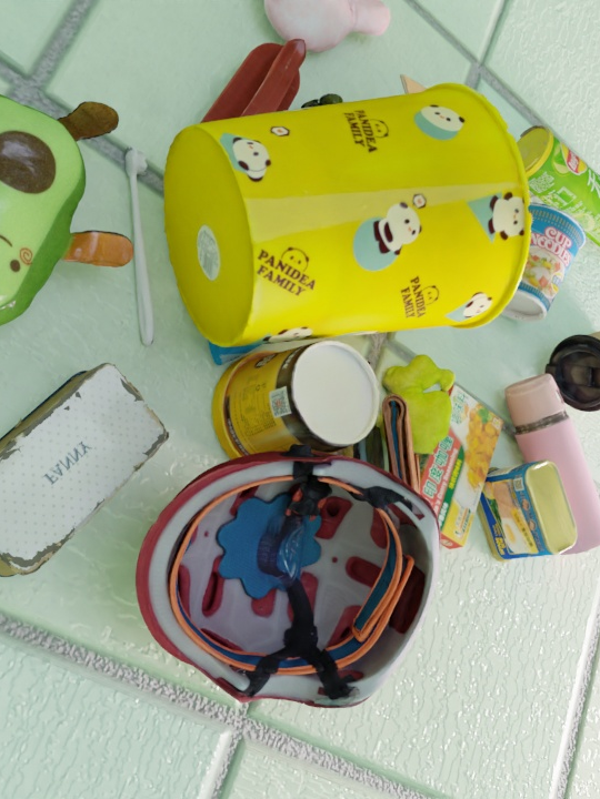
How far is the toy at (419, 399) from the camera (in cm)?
103.5
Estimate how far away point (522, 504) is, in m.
1.054
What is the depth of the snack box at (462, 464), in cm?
106.5
